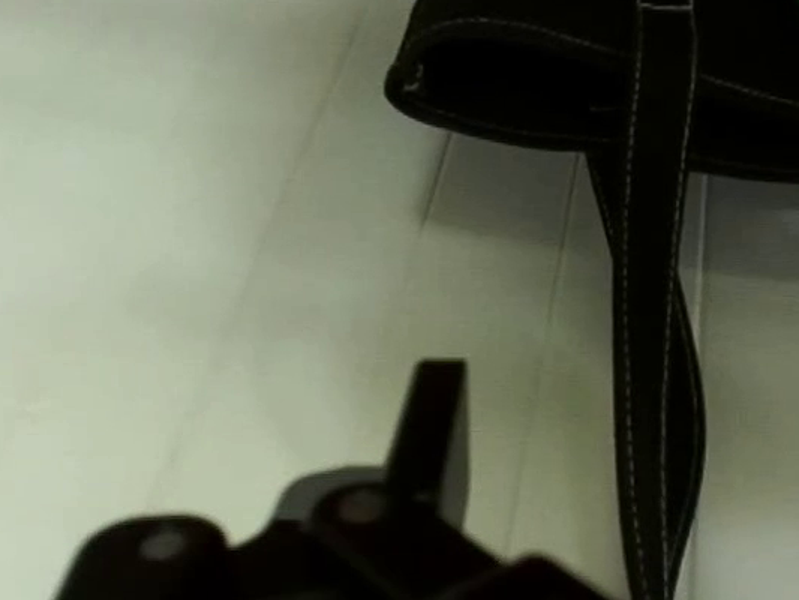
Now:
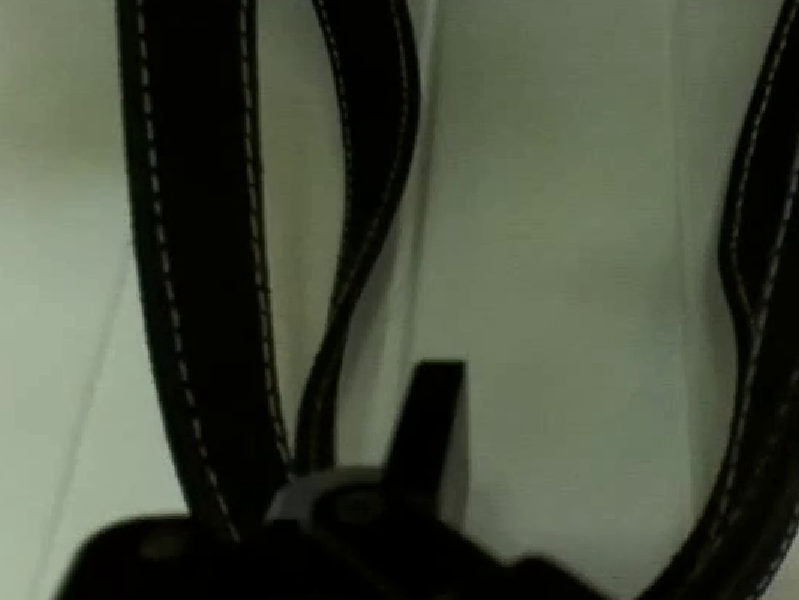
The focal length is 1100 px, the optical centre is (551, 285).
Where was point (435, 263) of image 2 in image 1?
[710, 524]
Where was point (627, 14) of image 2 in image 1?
out of view
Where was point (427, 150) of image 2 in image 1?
[702, 448]
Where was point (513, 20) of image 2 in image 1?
[751, 365]
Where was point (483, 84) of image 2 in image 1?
[734, 408]
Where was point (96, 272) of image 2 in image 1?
[500, 501]
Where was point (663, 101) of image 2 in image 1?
out of view
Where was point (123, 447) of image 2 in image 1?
out of view
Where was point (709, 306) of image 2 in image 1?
out of view
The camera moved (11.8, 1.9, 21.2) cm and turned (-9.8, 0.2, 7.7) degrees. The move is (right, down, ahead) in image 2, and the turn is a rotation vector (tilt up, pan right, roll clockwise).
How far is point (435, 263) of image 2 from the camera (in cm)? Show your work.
Match in image 1: (710, 524)
Lens distortion: small
Without the rotation = (710, 524) rotated by (9.8, -0.2, -7.7) degrees = (720, 310)
Parallax in x = 720 - 435 = 285 px
Pixels from centre = 720 - 551 = 169 px
Depth = (focal length * move right - pixels from centre * move ahead) / parallax = (1100 * 11.8 - 169 * 21.2) / 285 = (12980 - 3582.8) / 285 = 9397.2 / 285 = 33.0 cm
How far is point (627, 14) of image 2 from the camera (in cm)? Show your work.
Match in image 1: out of view, so can't triangulate
Estimated depth ~ 38.1 cm
